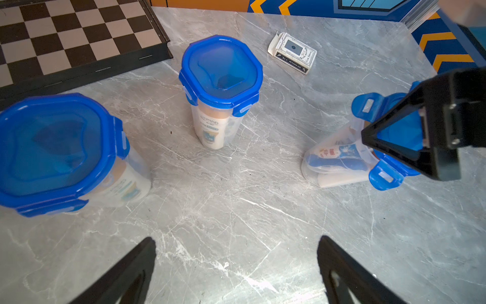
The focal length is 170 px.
Q1. With 200 millimeters more along my pointing direction, would I still be short of the blue clip-tab lid near (370, 106)?
A1. Nope.

Q2. With respect to the gripper, is the blue clip-tab lid near (370, 106) located on the left or on the right? Use a full sentence.
A2. To bring the tool in line with the blue clip-tab lid near (370, 106), nudge it right.

Q3. Homework: in the wrist camera image, how far above or below the gripper axis is the blue clip-tab lid near (370, 106)? Give it in millimeters. Use a full sentence.
A3. From the hand camera's perspective, the blue clip-tab lid near (370, 106) is offset from the gripper centerline by 45 millimeters up.

